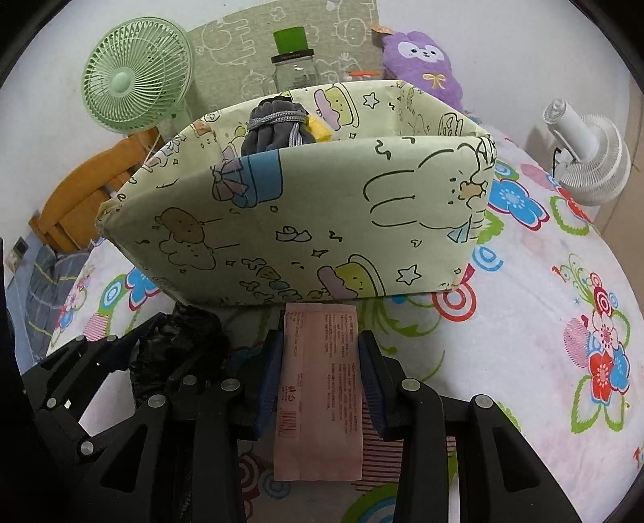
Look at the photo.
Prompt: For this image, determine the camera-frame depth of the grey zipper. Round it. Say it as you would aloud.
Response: not in frame

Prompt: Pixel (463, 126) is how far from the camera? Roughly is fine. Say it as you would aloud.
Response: eighty-one millimetres

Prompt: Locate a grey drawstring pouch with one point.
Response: (278, 129)

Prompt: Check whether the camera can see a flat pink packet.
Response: yes

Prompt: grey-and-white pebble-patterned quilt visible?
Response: no

